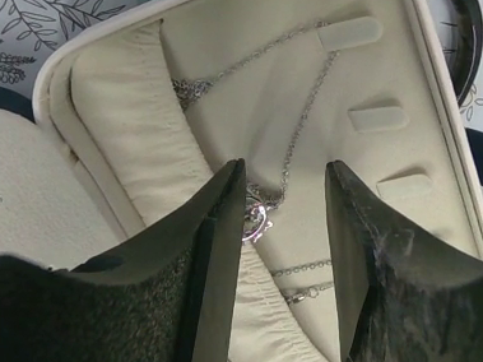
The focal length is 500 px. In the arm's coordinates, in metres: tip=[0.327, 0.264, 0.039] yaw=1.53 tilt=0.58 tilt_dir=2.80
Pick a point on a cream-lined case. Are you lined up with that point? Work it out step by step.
Cream-lined case: at (297, 61)
Going straight down, the gripper lands at: (283, 165)
Error right in the picture ≈ 0.004 m
Error up in the picture ≈ 0.033 m
Picture right, in the arm's axes = (cos(yaw), sin(yaw)) = (cos(1.53), sin(1.53)) = (0.041, 0.999)
Picture up, in the arm's axes = (-sin(yaw), cos(yaw)) = (-0.999, 0.041)
Move = error right × picture right + error up × picture up = 0.004 × (0.041, 0.999) + 0.033 × (-0.999, 0.041) = (-0.033, 0.005) m
Target = tip + move = (0.327, 0.264) + (-0.033, 0.005) = (0.294, 0.269) m
Distance to move = √((-0.033)² + 0.005²) = 0.033 m
Lined up (within 0.02 m)? 0.033 ≥ 0.02, so no
